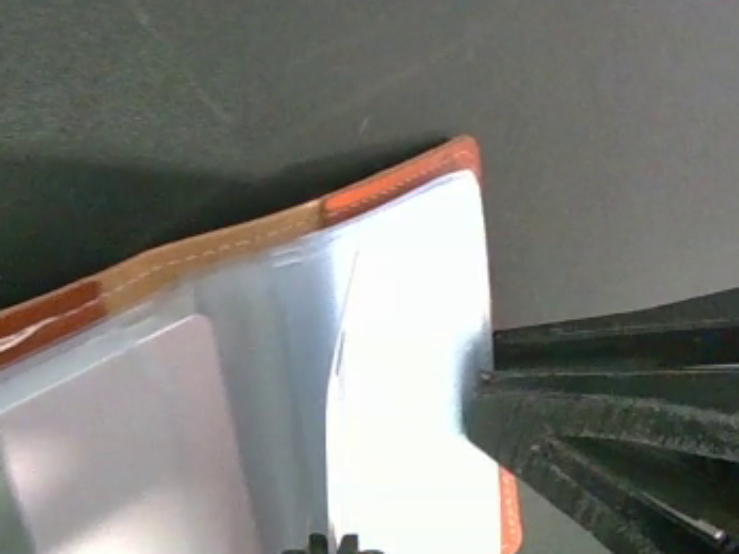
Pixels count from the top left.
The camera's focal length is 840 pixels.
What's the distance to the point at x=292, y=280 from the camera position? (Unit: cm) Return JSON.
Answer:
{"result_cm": 13.5}
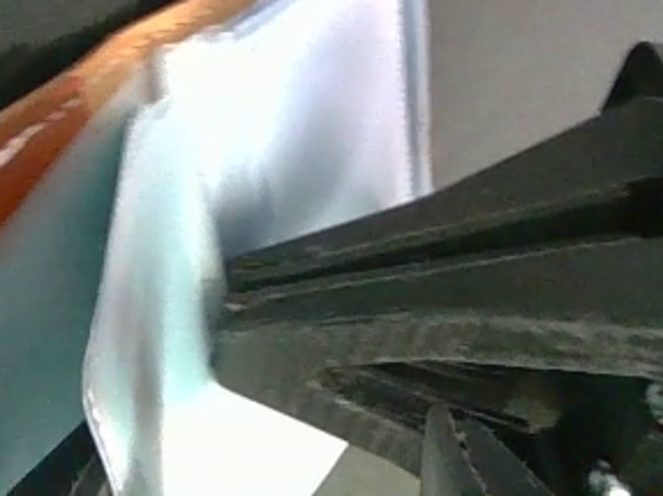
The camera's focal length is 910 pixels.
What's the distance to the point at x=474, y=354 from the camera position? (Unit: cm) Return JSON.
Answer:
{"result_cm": 12.7}
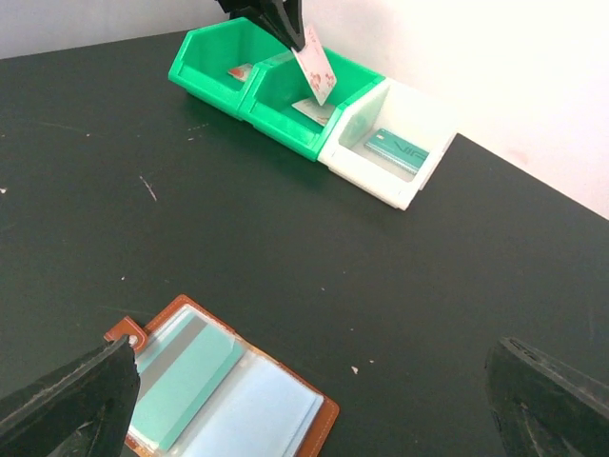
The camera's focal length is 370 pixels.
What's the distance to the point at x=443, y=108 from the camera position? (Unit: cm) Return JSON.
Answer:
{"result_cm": 50.1}
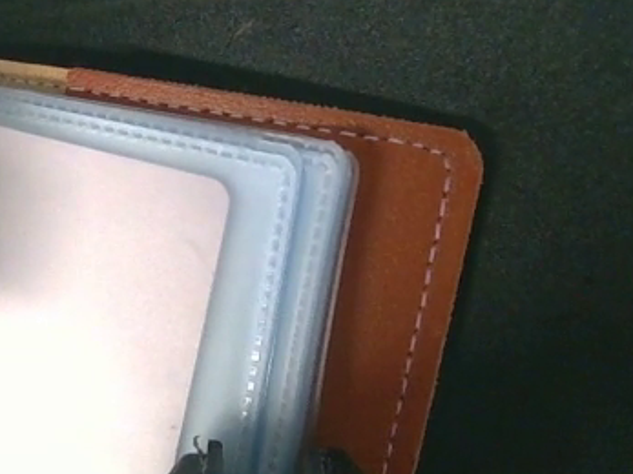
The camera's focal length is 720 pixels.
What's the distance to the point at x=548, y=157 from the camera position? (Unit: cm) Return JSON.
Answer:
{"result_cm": 9.3}
